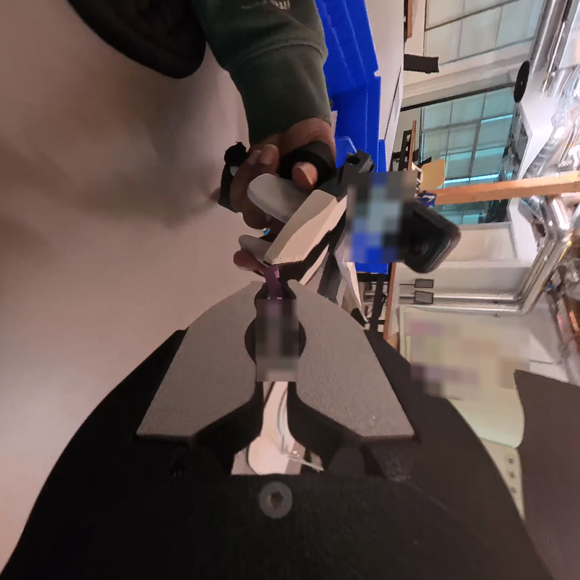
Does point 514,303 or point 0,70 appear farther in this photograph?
point 514,303

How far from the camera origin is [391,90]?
1.190m

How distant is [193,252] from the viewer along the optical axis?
0.262 metres

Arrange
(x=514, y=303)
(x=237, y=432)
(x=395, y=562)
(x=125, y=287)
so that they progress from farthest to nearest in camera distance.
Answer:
(x=514, y=303)
(x=125, y=287)
(x=237, y=432)
(x=395, y=562)

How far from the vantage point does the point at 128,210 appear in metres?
0.200

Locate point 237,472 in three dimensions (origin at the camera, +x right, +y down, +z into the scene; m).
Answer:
(-0.069, 0.235, 0.344)

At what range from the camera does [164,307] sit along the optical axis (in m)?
0.232

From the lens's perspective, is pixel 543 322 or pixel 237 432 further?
pixel 543 322

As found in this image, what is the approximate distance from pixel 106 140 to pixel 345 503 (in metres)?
0.234

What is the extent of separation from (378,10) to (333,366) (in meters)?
1.121

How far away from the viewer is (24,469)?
0.470 ft

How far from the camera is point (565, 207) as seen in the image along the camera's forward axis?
419.4cm

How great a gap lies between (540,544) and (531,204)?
233.41 inches

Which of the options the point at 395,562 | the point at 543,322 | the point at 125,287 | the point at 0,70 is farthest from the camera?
the point at 543,322

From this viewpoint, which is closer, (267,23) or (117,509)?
(117,509)

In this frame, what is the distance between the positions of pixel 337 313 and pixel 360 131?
0.635 m

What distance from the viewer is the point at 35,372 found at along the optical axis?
5.83 inches

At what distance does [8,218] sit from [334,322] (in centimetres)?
17.3

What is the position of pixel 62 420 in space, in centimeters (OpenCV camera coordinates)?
(-14.0, 8.1, 16.1)

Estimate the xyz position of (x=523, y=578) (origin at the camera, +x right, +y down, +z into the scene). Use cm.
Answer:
(3.6, 4.5, 4.4)

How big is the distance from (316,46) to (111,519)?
29.9 centimetres

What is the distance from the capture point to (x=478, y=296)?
201.84 inches

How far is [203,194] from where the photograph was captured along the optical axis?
272mm
